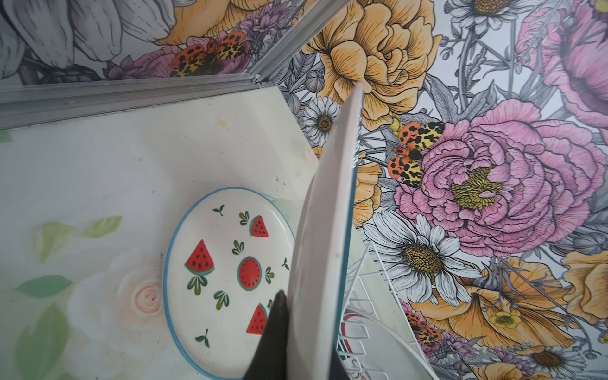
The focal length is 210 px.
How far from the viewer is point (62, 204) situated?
18.9 cm

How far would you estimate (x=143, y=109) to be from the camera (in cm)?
27.2

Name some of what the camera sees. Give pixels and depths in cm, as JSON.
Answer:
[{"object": "watermelon plate", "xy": [226, 263], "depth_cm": 26.5}]

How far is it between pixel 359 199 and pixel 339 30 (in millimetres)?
399

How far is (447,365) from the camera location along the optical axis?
0.72 meters

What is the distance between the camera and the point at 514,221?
1.583 feet

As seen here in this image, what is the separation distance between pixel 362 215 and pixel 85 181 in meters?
0.59

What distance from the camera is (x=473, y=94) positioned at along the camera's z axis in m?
0.43

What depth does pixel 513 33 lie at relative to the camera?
37.5 cm

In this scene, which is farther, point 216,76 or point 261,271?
point 216,76

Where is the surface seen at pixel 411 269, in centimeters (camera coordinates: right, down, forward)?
(34.3, 24.3, 63.6)

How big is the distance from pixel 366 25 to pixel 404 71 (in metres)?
0.12

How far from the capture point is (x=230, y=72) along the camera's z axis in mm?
492

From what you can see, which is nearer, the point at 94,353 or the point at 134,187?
the point at 94,353

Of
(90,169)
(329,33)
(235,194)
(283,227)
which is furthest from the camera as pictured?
(329,33)

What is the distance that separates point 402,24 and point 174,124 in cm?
46.3

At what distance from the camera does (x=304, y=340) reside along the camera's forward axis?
62 millimetres

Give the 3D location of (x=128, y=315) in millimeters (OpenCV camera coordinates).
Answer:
(-155, 115, 197)
